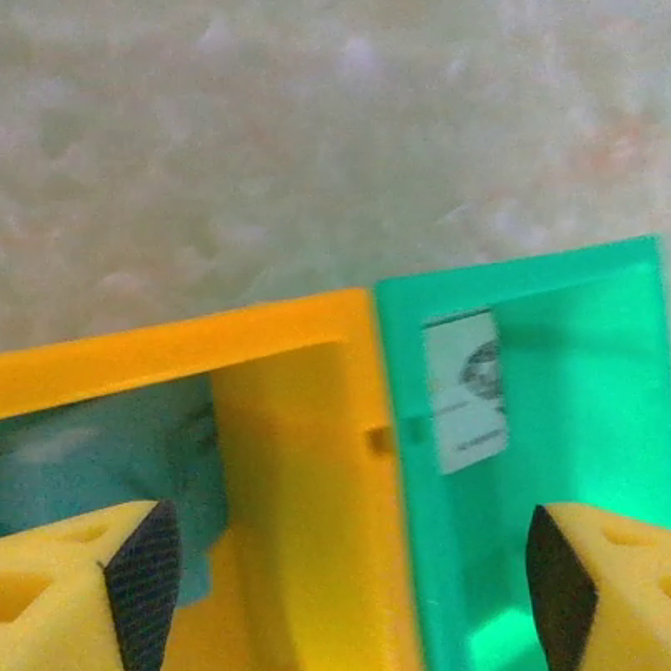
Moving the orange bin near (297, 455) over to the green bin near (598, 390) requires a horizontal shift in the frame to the right.
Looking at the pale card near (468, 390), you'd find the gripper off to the left in this shot.
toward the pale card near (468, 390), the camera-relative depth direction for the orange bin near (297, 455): farther
